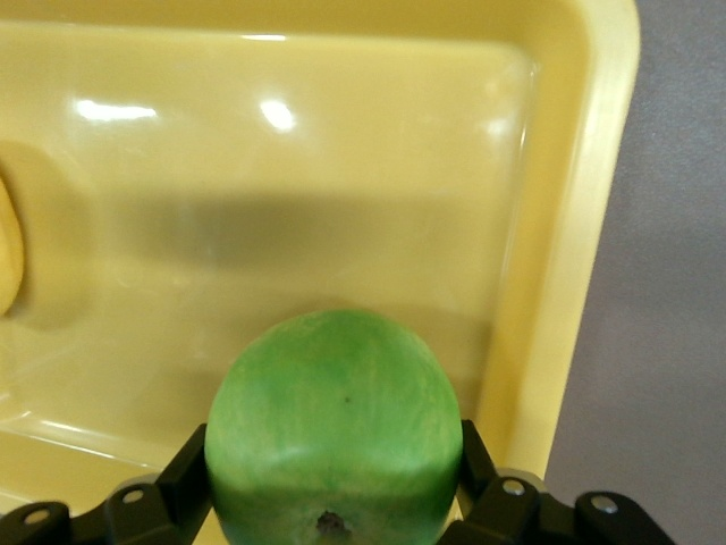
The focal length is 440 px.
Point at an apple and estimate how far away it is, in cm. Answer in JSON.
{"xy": [334, 437], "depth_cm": 10.3}
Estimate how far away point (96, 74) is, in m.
0.189
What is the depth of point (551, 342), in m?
0.142
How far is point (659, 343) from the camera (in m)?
0.165
